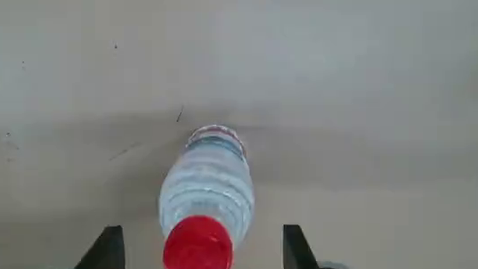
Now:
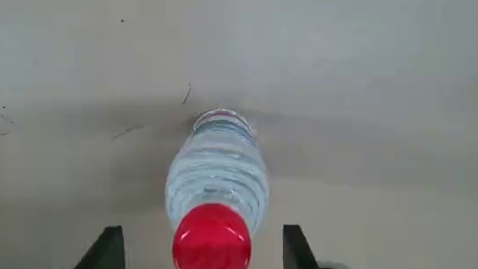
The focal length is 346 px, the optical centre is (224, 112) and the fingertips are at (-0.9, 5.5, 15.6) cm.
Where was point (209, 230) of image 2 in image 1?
[195, 239]
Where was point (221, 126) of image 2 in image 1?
[210, 143]
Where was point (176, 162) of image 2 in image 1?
[168, 177]
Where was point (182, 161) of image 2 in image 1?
[172, 177]
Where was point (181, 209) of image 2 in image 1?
[171, 220]
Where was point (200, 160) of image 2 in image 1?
[189, 176]
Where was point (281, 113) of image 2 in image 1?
[271, 125]
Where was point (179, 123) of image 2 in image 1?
[174, 139]
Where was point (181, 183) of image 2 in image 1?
[171, 197]
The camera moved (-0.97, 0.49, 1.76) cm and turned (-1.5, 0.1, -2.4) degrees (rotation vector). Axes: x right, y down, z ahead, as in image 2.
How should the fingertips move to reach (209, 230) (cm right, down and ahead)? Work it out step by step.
Same point in image 1: (195, 239)
Lens distortion: small, but the shift is too small to rely on once the turn is undone
Estimated depth ≈ 13.4 cm
Right of the camera = (x − centre x) × depth ÷ focal length = (209 − 224) × 13.4 ÷ 346 = -0.6 cm
Down from the camera = (y − centre y) × depth ÷ focal length = (230 − 112) × 13.4 ÷ 346 = 4.6 cm
Offset = (right, down, depth) − fingertips = (-0.6, 4.6, 13.4) − (-0.9, 5.5, 15.6) = (0.3, -0.9, -2.2) cm
Is that point where the fingertips would close? maybe
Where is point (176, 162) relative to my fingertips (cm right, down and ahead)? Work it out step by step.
Same point in image 1: (168, 177)
Lens distortion: small
Without the rotation = (168, 177) rotated by (1.5, -0.1, 2.4) degrees = (165, 165)
Disparity in x = 165 − 176 = -11 px
Pixels from centre = 165 − 224 = -59 px
Depth = (focal length × move right − pixels from centre × move ahead) ÷ disparity = (346 × (-0.97) − (-59) × 1.76) ÷ (-11) = (-335.62 − (-103.84)) ÷ (-11) = -231.78 ÷ (-11) = 21.1 cm
Right of the camera = (x − centre x) × depth ÷ focal length = (176 − 224) × 21.1 ÷ 346 = -2.9 cm
Down from the camera = (y − centre y) × depth ÷ focal length = (162 − 112) × 21.1 ÷ 346 = 3.0 cm
Offset = (right, down, depth) − fingertips = (-2.9, 3.0, 21.1) − (-0.9, 5.5, 15.6) = (-2.0, -2.5, 5.5) cm
Is that point where the fingertips would close? no
